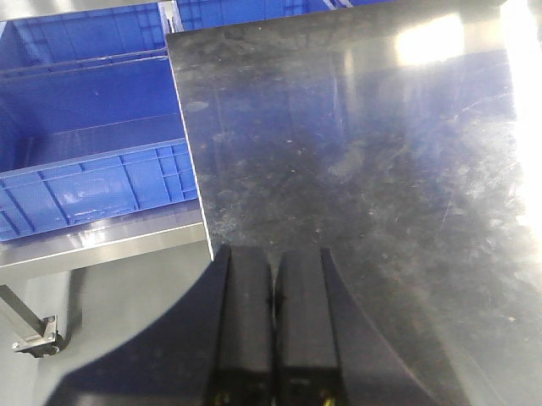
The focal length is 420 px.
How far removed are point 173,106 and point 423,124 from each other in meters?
0.810

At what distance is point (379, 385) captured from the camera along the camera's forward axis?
6.6 cm

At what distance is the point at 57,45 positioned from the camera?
48.81 inches

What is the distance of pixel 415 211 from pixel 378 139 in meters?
0.082

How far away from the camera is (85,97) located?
3.302 ft

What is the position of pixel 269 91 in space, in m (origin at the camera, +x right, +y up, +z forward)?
(0.009, 0.091, 0.413)

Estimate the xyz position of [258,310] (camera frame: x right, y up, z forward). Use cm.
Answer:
(0.0, -2.8, 9.1)

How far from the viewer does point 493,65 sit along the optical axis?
1.442 feet

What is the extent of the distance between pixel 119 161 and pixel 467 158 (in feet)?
1.885

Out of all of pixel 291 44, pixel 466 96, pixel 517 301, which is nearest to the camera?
pixel 517 301

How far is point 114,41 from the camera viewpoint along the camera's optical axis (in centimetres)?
128.4

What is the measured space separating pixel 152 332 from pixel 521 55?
0.508 m

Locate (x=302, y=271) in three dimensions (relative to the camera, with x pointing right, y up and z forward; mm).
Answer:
(10, -21, 101)

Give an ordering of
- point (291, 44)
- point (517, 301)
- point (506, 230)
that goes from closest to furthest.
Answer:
point (517, 301) → point (506, 230) → point (291, 44)

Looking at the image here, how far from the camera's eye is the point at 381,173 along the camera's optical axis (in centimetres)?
33.4

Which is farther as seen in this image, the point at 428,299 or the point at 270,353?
the point at 428,299

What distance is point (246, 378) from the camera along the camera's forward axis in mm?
75

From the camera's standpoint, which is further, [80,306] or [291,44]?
[80,306]

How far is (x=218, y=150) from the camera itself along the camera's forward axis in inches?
14.09

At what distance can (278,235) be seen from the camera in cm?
29.6

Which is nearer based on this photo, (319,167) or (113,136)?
(319,167)

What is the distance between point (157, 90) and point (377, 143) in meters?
0.797
